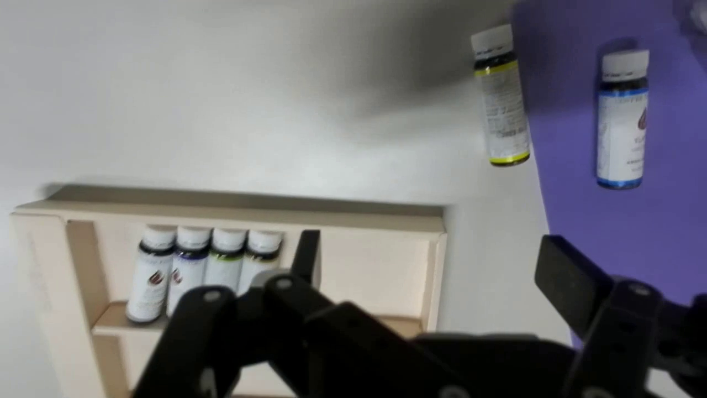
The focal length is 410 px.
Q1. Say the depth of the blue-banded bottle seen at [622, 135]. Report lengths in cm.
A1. Roughly 23.3 cm

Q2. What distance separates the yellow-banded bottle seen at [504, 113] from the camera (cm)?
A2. Roughly 23.5 cm

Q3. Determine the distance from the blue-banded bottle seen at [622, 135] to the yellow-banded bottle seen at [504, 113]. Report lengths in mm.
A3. Roughly 68 mm

